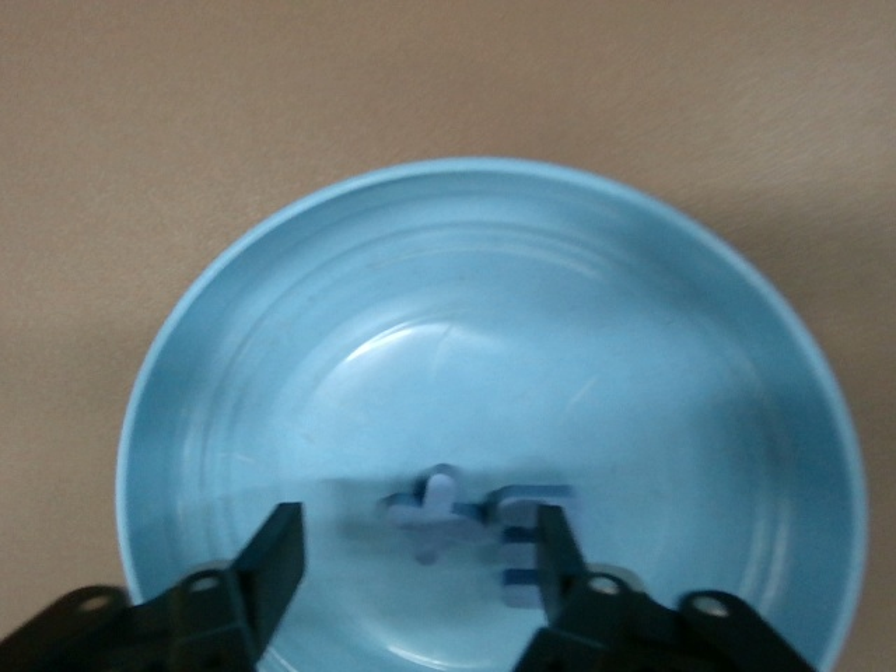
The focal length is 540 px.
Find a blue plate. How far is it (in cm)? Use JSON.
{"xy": [490, 168], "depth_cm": 12.9}
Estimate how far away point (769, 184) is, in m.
0.151
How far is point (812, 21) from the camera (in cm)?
14.4
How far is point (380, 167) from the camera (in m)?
0.159
